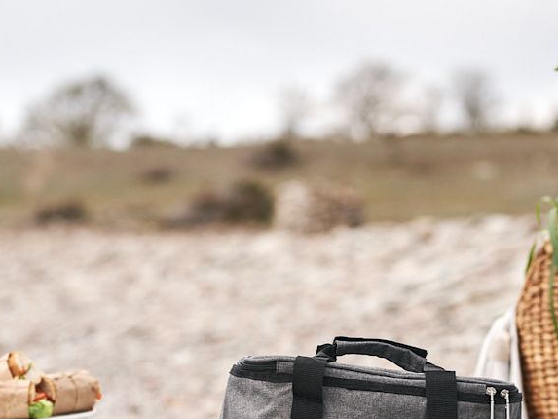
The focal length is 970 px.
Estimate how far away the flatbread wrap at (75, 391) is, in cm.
309.8
